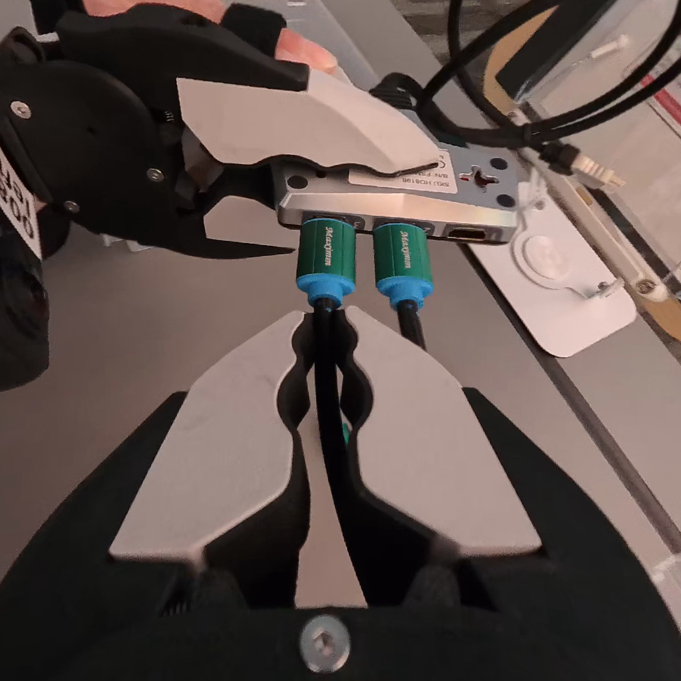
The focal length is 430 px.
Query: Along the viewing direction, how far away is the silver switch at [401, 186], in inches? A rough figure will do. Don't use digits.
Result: Six inches
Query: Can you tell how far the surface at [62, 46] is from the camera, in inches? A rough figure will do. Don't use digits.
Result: Five inches
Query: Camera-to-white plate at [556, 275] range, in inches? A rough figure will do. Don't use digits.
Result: Twenty inches
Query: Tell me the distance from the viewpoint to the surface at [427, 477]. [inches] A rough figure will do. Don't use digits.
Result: Three inches
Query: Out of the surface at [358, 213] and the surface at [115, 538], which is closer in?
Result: The surface at [115, 538]
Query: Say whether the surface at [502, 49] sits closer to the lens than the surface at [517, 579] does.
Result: Nope
